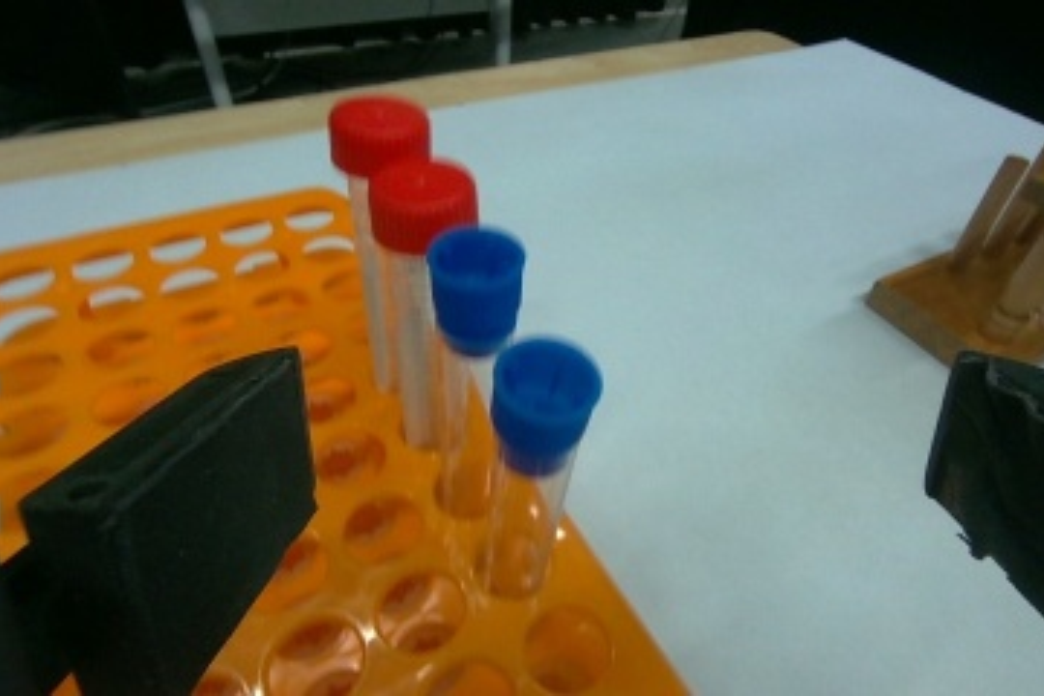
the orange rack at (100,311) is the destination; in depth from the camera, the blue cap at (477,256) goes farther
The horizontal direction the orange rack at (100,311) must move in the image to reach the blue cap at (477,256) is right.
